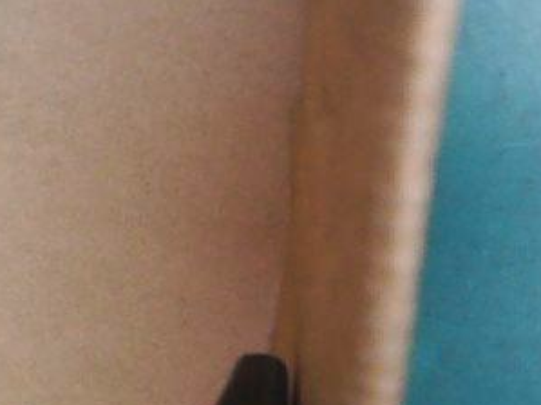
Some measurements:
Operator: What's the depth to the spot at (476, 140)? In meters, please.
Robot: 0.152 meters
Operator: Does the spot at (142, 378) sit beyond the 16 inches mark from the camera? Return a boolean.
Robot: False
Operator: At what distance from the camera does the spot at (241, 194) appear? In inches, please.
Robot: 6.2 inches
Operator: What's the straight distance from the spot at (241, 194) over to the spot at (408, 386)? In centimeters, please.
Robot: 4.8 centimeters
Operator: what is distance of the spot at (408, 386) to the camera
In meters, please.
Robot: 0.167 meters
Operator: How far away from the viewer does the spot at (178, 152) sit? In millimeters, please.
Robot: 157 millimeters
